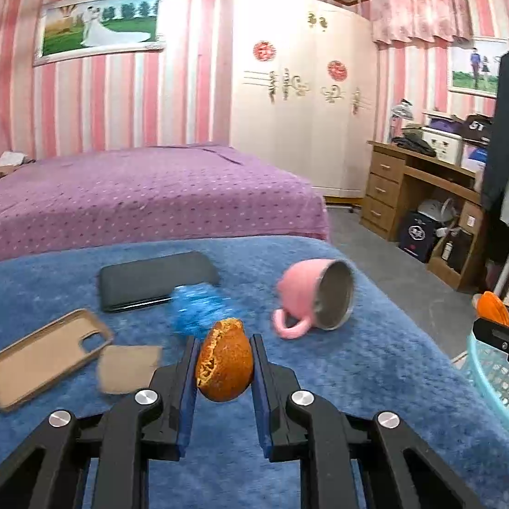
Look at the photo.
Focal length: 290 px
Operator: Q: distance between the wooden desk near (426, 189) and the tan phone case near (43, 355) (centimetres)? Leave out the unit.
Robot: 233.5
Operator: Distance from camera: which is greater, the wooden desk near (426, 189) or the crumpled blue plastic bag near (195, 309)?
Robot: wooden desk
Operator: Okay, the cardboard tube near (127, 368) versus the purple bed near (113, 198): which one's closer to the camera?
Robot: cardboard tube
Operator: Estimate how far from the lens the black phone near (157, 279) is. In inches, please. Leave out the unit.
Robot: 13.9
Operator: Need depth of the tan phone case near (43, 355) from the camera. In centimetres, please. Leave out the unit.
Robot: 24.2
